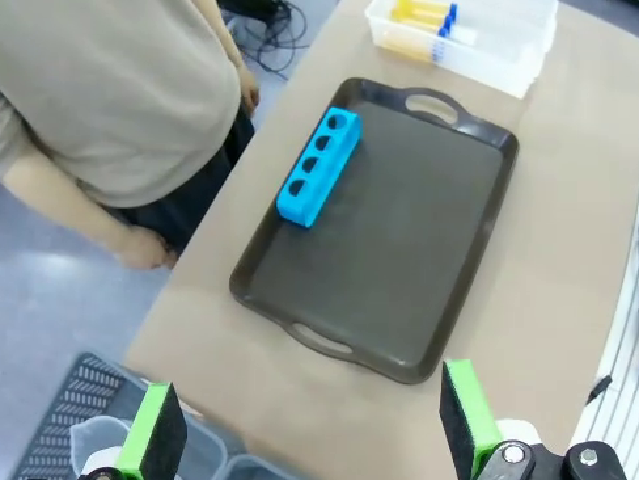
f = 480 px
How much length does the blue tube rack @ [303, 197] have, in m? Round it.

0.18 m.

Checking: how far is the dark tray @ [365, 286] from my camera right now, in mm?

Roughly 612 mm from the viewpoint.

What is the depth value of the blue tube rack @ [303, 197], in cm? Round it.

Estimated at 61 cm.

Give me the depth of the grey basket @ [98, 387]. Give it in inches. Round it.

Roughly 23 in from the viewpoint.

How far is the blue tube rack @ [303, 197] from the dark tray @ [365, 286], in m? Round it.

Just about 0.14 m.

